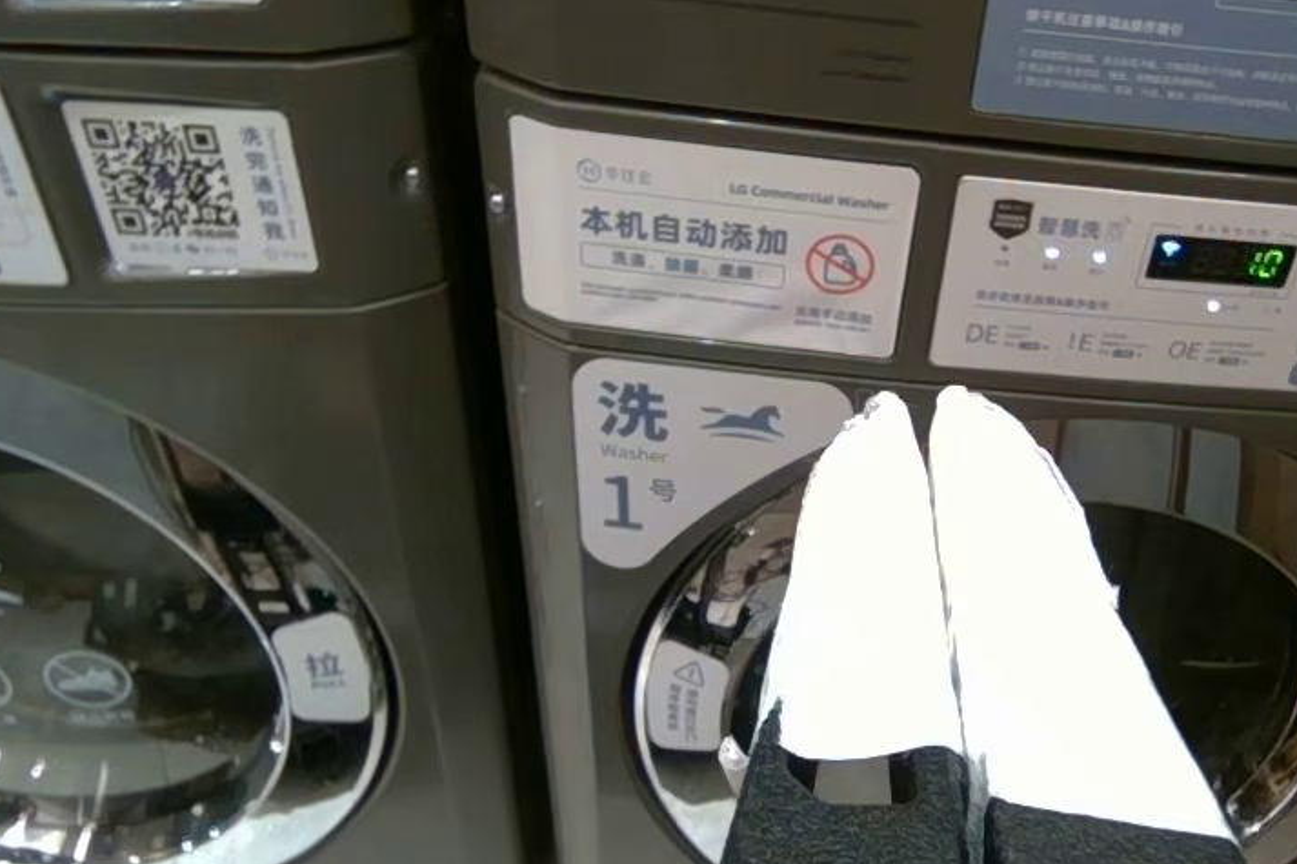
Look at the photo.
The drying-instruction label at 721,244 length (millimetres)? Looks like 187 millimetres.
How far off is the drying-instruction label at 721,244 from whoever took this picture (millimetres)? Depth: 565 millimetres.
